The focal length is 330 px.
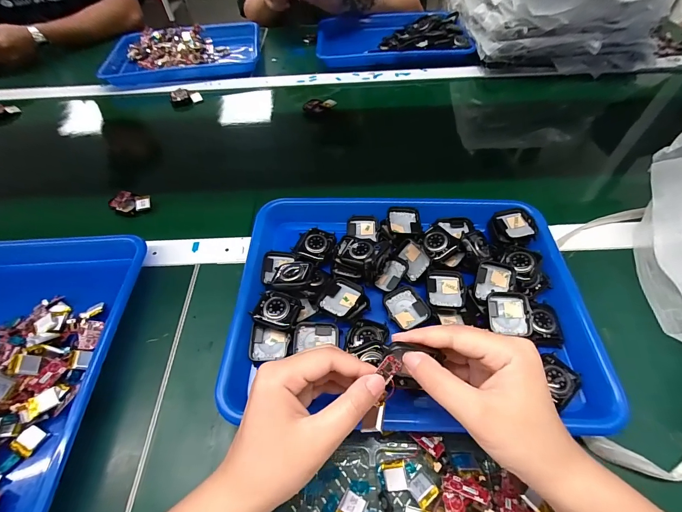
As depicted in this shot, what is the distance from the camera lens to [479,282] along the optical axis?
1.067ft

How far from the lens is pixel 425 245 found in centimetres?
34.6

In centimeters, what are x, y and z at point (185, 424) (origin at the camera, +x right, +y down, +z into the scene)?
(-13.3, 14.3, 27.8)

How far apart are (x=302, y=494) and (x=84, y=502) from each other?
0.180m

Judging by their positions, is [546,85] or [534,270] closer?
[534,270]

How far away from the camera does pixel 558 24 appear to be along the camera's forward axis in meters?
0.574

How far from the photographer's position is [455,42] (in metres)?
0.662

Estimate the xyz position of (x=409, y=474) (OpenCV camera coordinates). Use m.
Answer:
(0.054, 0.172, 0.258)

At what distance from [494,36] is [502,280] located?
53.3 centimetres

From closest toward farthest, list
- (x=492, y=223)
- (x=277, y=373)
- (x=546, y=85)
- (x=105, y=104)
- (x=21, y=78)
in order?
(x=277, y=373) → (x=492, y=223) → (x=546, y=85) → (x=21, y=78) → (x=105, y=104)

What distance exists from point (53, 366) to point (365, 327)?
0.953 feet

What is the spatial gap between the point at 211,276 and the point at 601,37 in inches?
30.87

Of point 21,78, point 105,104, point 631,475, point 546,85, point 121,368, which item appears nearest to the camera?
point 631,475

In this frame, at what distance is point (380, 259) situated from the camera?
0.326 meters

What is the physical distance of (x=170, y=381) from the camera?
1.011 ft

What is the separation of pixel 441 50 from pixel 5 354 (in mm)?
806

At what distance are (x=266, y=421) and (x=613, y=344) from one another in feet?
1.196

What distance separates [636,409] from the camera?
0.995ft

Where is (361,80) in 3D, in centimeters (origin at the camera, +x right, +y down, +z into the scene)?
(4.2, -35.5, 66.0)

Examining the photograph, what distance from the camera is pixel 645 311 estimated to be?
34.3 centimetres

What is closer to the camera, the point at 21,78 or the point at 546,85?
the point at 546,85

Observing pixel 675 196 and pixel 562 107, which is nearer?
pixel 675 196

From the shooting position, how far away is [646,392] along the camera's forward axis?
30.8 cm
